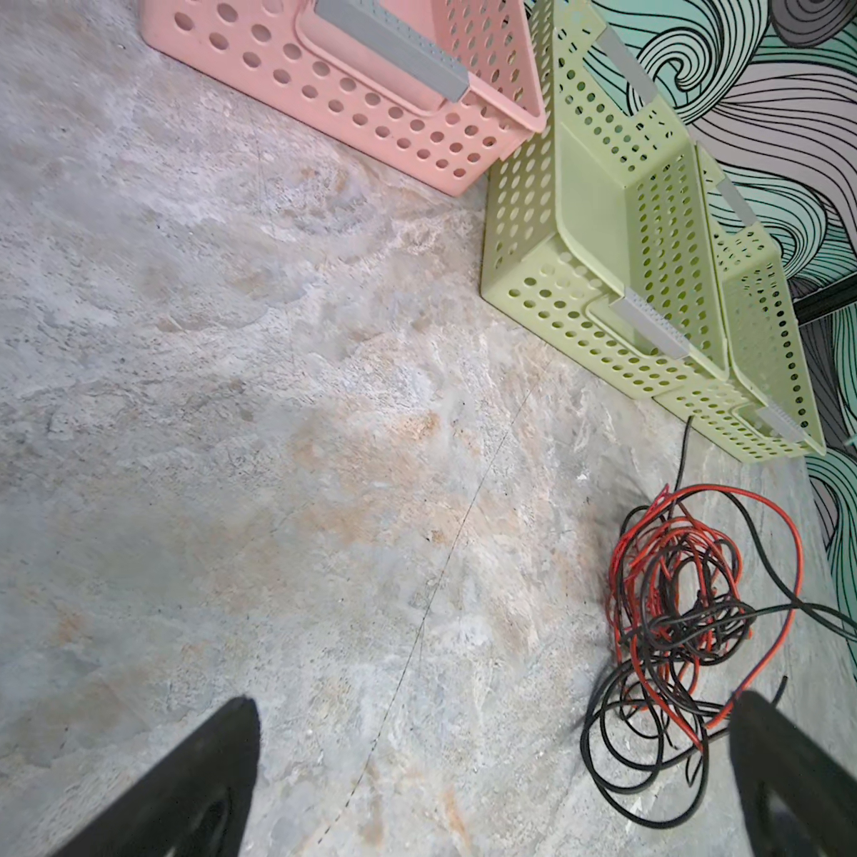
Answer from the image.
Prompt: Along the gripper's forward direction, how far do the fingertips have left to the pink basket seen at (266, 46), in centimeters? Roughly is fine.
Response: 23 cm along the approach axis.

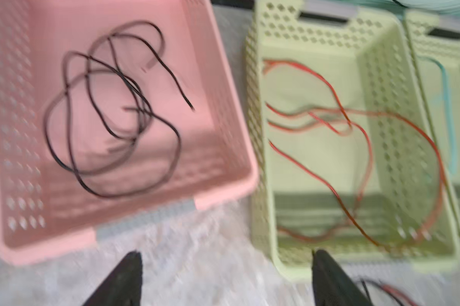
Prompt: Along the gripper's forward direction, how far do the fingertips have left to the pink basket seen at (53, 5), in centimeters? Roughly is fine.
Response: 30 cm along the approach axis.

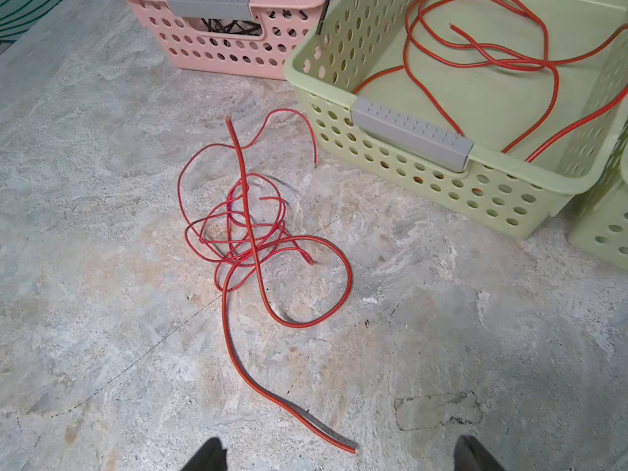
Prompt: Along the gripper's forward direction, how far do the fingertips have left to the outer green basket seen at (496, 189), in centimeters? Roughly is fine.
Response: 15 cm along the approach axis.

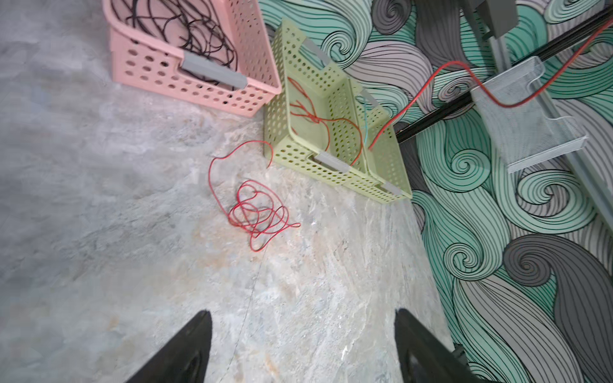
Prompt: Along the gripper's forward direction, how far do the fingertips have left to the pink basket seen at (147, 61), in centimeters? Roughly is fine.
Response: 22 cm along the approach axis.

